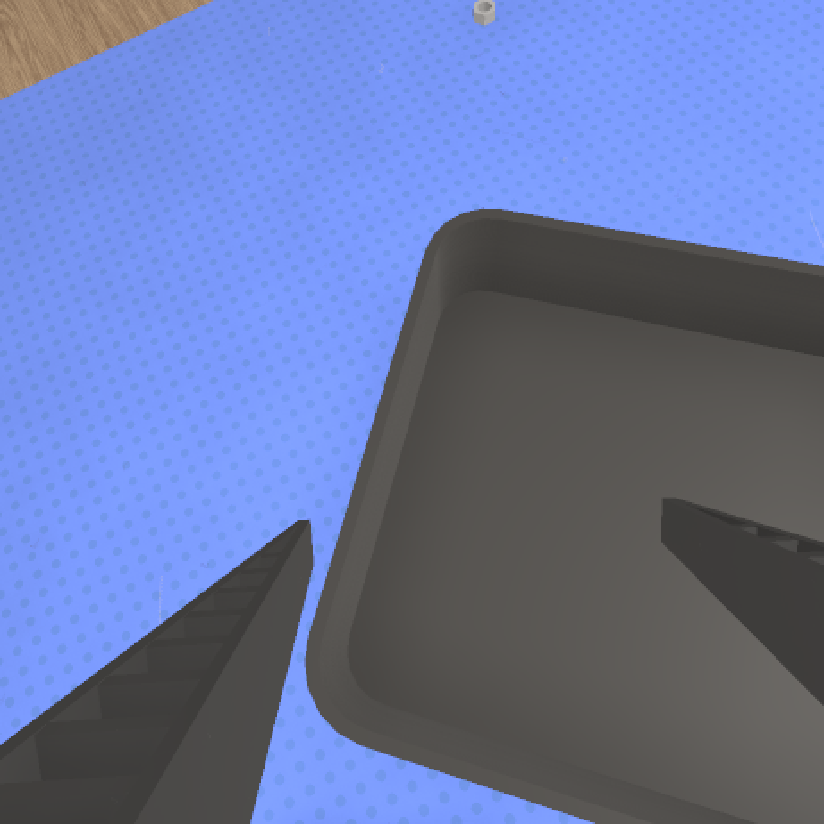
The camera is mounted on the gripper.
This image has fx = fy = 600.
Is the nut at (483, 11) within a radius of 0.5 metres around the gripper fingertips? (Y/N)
Y

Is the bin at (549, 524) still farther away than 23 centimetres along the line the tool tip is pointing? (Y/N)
N

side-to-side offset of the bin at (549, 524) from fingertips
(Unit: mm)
right: 46 millimetres

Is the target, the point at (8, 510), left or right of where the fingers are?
left

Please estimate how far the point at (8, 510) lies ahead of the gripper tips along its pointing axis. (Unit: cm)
14.1 centimetres

